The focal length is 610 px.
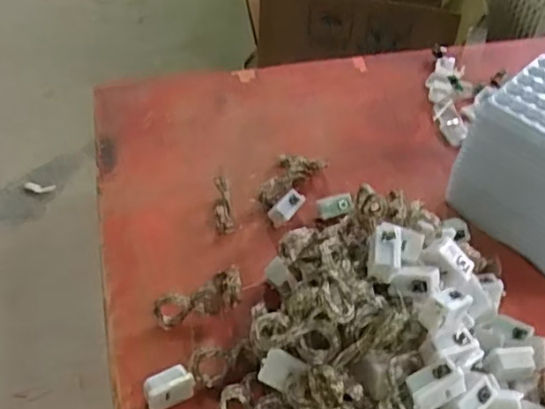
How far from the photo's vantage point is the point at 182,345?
0.393 m

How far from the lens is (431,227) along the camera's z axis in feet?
1.182

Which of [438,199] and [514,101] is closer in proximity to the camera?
[514,101]

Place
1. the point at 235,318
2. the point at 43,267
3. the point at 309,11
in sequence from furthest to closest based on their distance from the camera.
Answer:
the point at 309,11, the point at 43,267, the point at 235,318

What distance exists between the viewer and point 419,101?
572 mm

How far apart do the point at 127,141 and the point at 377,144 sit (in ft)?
0.703

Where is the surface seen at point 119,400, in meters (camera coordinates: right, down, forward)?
(-0.090, 0.116, 0.367)

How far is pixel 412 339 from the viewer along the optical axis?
31.7 cm

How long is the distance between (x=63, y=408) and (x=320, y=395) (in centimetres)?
73.0

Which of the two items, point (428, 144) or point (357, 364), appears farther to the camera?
point (428, 144)

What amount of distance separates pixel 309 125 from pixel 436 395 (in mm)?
323

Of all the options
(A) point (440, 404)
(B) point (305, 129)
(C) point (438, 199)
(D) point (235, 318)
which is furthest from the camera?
(B) point (305, 129)

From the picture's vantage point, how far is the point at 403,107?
1.867ft

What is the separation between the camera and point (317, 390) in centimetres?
30.2

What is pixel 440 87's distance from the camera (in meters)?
0.576

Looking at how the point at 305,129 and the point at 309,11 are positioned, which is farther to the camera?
the point at 309,11

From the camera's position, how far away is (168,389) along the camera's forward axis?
0.351 meters

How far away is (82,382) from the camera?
0.930 metres

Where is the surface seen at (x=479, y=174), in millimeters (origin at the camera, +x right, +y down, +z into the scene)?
(153, -23, 444)

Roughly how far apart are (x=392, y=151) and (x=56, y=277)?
0.662 meters

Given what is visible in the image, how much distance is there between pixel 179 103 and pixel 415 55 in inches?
9.64

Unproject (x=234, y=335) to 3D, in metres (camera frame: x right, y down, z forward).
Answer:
(-0.025, 0.085, 0.401)

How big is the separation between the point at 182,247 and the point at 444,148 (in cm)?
24.4
